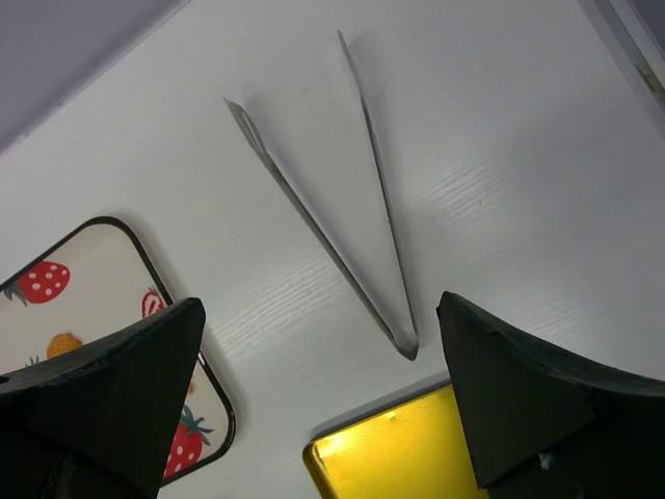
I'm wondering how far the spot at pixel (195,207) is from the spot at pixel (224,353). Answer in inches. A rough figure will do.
Approx. 6 inches
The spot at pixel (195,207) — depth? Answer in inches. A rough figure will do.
Approx. 15 inches
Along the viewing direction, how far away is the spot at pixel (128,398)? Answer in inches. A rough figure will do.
Approx. 4 inches
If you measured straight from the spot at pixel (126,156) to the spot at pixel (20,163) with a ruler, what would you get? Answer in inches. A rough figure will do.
Approx. 5 inches
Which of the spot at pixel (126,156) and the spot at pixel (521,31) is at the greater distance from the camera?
The spot at pixel (126,156)
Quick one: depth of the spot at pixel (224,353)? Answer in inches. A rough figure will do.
Approx. 16 inches
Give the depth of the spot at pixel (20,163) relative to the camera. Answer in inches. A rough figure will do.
Approx. 17 inches
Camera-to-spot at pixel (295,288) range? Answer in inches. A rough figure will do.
Approx. 15 inches
